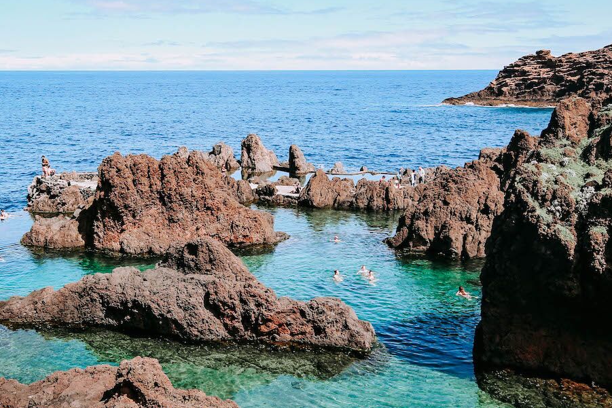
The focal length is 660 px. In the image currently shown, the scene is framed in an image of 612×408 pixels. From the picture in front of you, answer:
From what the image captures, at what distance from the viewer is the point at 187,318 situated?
2203 cm

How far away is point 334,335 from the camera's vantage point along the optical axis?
21.5 metres

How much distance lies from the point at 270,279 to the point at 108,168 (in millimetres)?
11011

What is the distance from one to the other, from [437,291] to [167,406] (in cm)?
1674

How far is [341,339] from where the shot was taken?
846 inches

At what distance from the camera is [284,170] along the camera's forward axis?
64.0m

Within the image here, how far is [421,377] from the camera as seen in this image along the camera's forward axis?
19.9 m

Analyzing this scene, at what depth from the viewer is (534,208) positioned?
59.4ft

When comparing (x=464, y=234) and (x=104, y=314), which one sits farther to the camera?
(x=464, y=234)

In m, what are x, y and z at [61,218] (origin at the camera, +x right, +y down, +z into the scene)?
(-14.12, 0.87, 36.93)

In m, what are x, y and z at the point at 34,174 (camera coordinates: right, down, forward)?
(-27.64, -2.95, 64.78)

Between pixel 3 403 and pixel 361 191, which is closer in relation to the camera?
pixel 3 403

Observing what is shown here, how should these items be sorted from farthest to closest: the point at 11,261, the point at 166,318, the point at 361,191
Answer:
the point at 361,191 → the point at 11,261 → the point at 166,318

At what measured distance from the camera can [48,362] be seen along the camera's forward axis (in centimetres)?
2078

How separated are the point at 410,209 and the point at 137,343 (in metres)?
18.0

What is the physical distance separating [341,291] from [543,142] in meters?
12.3

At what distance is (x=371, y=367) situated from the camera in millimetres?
20556

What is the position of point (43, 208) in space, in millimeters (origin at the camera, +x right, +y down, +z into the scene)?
(-18314, 343, 44450)

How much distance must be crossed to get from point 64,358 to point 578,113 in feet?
79.9

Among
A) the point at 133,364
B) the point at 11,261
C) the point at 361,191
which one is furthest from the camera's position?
the point at 361,191

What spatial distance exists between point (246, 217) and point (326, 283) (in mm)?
8217

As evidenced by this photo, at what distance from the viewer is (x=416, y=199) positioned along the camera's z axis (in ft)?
143

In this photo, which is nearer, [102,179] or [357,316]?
[357,316]
